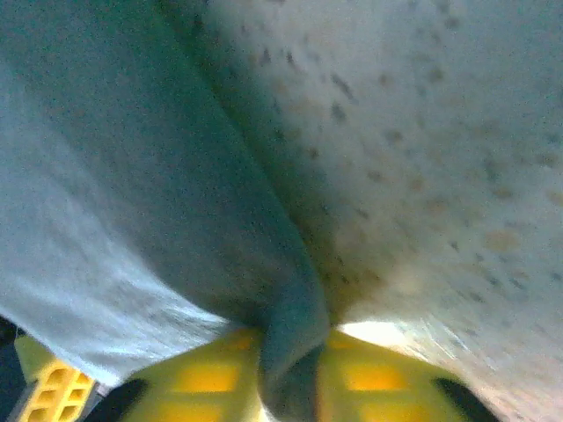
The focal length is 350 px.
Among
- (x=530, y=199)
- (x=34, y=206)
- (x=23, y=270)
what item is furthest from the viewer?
(x=23, y=270)

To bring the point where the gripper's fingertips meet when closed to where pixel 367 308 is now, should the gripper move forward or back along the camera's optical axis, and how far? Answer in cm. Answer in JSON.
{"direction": "back", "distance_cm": 2.0}

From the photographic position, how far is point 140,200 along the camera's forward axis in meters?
0.072

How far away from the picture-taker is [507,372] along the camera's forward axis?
0.218ft

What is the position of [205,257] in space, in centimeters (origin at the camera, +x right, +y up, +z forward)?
(-1.7, -0.9, 7.6)

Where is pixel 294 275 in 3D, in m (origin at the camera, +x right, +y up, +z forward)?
(0.002, -0.013, 0.071)

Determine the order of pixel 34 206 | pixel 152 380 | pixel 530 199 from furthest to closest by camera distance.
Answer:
pixel 34 206 → pixel 152 380 → pixel 530 199

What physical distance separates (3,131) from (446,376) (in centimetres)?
10.4

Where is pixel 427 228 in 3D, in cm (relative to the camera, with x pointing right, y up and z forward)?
(2.2, -0.2, 5.2)

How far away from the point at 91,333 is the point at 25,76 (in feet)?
0.322

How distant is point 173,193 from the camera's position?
68 millimetres

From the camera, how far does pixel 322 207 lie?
0.196ft

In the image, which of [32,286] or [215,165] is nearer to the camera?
[215,165]

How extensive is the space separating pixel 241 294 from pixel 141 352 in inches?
2.62

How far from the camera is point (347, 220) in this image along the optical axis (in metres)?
0.059

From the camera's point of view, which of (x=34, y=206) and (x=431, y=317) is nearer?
(x=431, y=317)

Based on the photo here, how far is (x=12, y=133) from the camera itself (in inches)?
2.92

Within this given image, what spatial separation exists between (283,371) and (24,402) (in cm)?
20.3

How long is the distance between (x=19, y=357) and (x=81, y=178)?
199mm

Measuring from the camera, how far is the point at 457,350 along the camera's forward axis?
6.9 cm

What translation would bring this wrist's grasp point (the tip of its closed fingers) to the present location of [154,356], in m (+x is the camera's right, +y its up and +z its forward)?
(-0.047, -0.015, 0.027)

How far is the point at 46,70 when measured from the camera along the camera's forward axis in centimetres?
6.0

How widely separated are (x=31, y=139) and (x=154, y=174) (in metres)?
0.032

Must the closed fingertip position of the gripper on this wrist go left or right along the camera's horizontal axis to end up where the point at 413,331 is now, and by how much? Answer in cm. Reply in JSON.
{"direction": "right", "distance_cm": 2.6}

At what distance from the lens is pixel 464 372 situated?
0.240ft

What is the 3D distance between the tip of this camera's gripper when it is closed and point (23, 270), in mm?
92

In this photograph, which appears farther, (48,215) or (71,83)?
(48,215)
